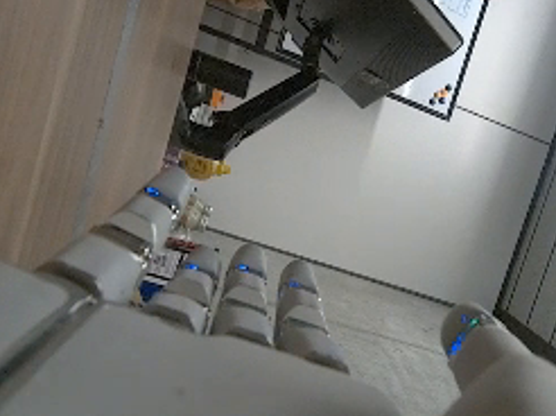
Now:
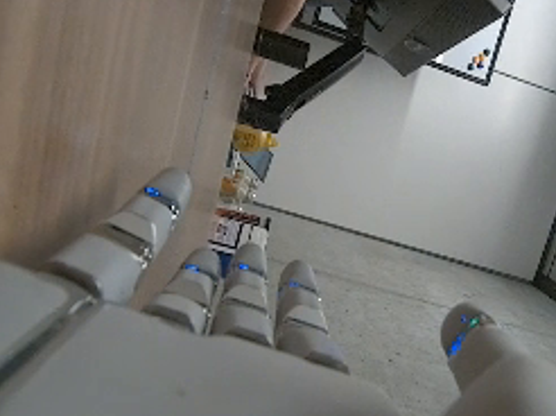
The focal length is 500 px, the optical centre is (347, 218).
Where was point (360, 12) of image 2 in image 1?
[316, 42]
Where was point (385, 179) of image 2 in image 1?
[346, 209]
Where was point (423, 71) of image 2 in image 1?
[385, 103]
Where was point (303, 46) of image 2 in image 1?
[244, 73]
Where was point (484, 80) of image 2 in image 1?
[446, 115]
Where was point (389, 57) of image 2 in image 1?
[347, 88]
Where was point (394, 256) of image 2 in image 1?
[353, 287]
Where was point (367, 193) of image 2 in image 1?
[328, 222]
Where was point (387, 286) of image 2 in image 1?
[343, 319]
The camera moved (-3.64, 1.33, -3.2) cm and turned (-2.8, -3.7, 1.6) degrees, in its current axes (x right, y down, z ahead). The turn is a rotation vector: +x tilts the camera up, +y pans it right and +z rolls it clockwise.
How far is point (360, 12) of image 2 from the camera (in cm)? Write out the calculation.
In image 1: (316, 42)
Lens distortion: small, but non-square pixels can throw off triangulation
Depth by eye ≈ 100.8 cm
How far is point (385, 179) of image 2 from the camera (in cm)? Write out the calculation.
In image 1: (346, 209)
Lens distortion: small
Without the rotation = (346, 209) rotated by (2.8, 3.7, -1.6) degrees = (378, 184)
Shift in x = 378 − 385 = -7 px, too small to triangulate
Depth by eye ≈ 247.5 cm
